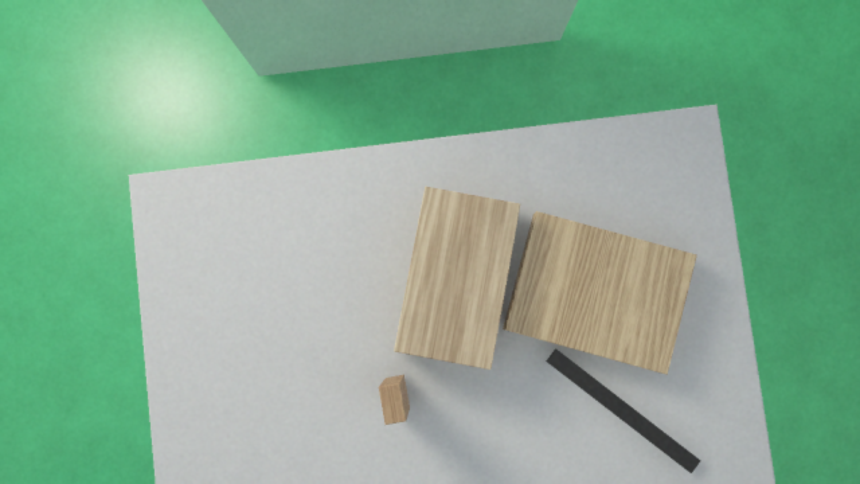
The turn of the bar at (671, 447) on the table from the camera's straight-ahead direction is 47°.
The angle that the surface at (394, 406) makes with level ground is 1°.
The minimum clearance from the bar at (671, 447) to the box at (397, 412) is 0.146m.
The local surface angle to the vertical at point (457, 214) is 90°.
